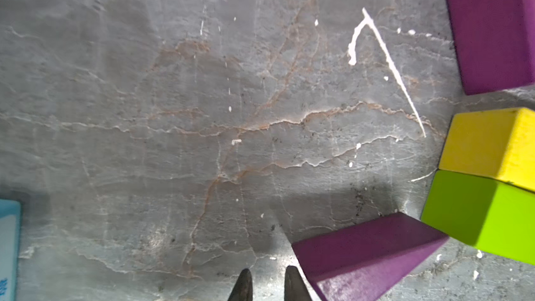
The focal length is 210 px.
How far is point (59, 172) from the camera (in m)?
0.09
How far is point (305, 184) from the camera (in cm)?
10.8
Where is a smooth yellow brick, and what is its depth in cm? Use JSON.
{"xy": [513, 145], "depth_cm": 8.8}
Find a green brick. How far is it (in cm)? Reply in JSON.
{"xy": [501, 218], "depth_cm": 9.0}
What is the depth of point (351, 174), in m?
0.11
